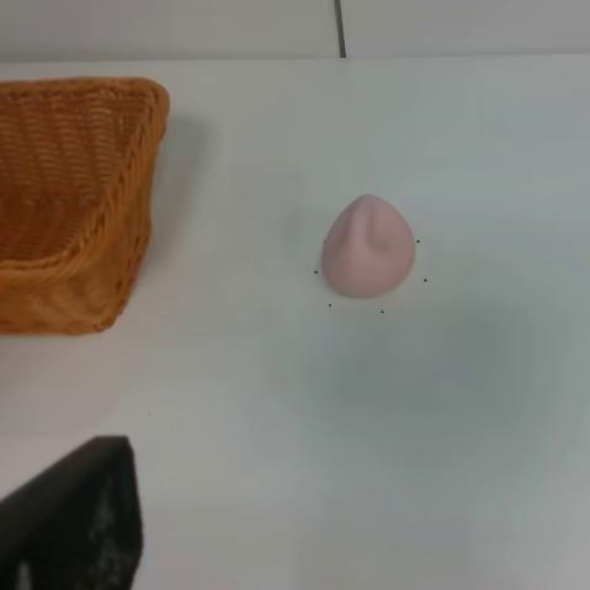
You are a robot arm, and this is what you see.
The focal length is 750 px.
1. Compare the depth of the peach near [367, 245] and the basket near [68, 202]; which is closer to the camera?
The peach
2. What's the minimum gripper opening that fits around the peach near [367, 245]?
~5.8 centimeters
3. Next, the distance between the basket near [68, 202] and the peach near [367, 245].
~24.5 centimeters
